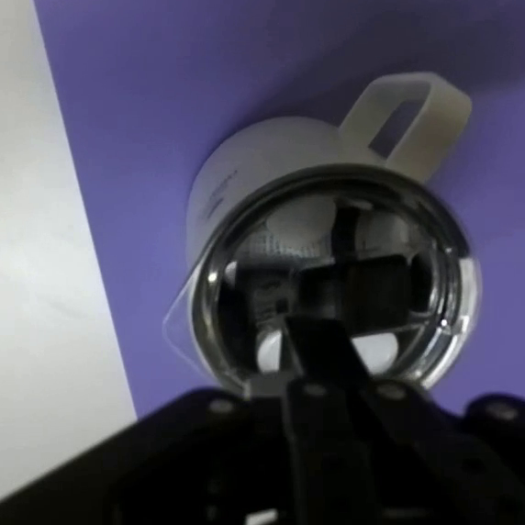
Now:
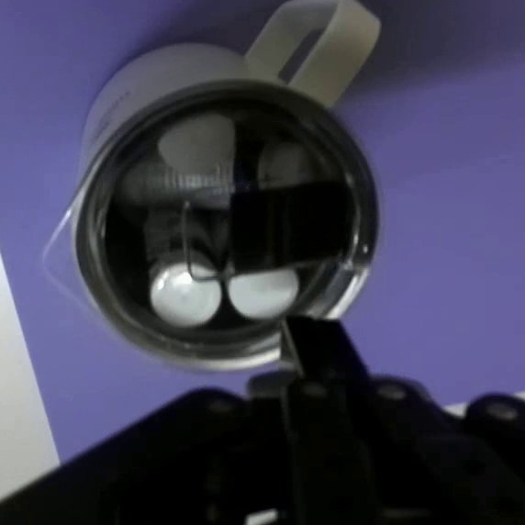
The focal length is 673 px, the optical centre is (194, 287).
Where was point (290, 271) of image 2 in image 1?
[389, 334]
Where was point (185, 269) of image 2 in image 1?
hidden
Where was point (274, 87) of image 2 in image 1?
[374, 169]
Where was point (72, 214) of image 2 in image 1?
[188, 287]
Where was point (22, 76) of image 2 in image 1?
[132, 152]
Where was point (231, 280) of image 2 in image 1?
hidden
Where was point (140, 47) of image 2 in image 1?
[239, 121]
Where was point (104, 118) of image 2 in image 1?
[211, 194]
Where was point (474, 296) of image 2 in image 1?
out of view
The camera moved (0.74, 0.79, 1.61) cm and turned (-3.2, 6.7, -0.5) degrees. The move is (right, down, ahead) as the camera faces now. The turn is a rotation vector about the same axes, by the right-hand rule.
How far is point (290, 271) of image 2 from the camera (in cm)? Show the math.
Match in image 1: (389, 334)
Lens distortion: small
Without the rotation = (389, 334) rotated by (3.2, -6.7, 0.5) degrees = (306, 297)
Parallax in y = 297 - 271 = 26 px
Pixels from centre = 297 - 287 = 10 px
Depth = (focal length * move down - pixels from centre * move ahead) / parallax = (673 * 0.79 - 10 * 1.61) / 26 = (531.67 - 16.1) / 26 = 515.57 / 26 = 19.8 cm
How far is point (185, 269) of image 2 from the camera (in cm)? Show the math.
Match in image 1: hidden, so can't triangulate
Estimated depth ≈ 19.2 cm
